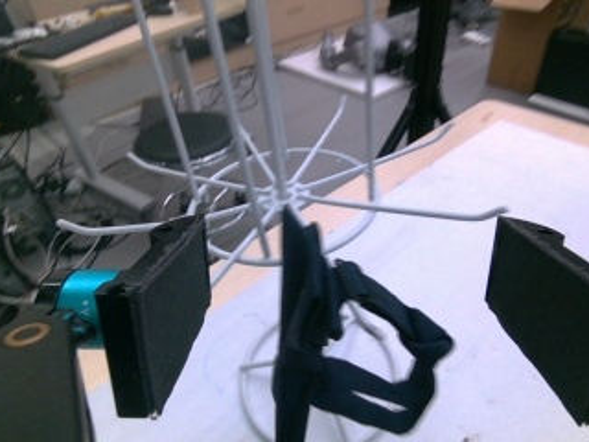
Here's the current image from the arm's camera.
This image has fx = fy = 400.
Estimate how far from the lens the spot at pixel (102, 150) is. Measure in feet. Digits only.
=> 6.8
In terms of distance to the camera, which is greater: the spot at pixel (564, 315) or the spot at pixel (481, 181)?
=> spot at pixel (481, 181)
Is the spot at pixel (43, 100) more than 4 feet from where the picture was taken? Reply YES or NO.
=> YES
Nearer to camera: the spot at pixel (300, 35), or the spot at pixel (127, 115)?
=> spot at pixel (127, 115)
